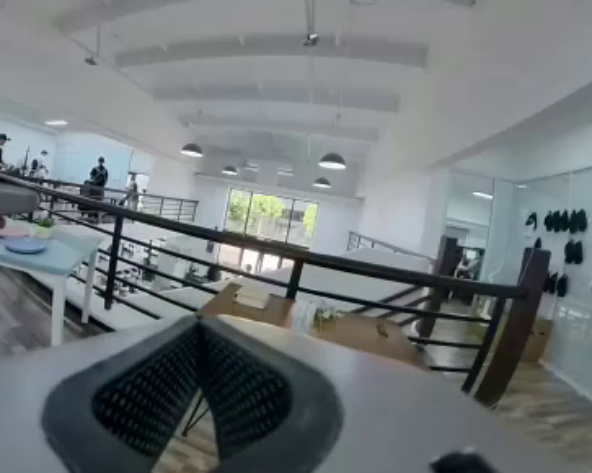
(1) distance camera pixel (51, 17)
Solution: 1.48 m
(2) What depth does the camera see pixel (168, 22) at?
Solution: 2.39 m
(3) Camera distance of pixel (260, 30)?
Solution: 2.82 m
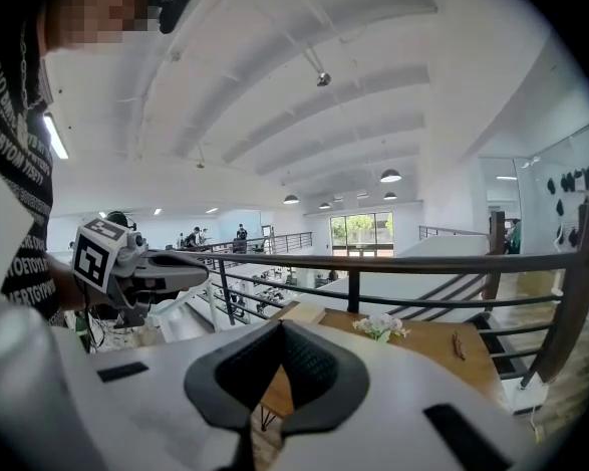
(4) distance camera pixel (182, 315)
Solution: 1.90 m
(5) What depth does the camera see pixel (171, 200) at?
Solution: 3.48 m
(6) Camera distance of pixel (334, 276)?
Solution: 8.17 m
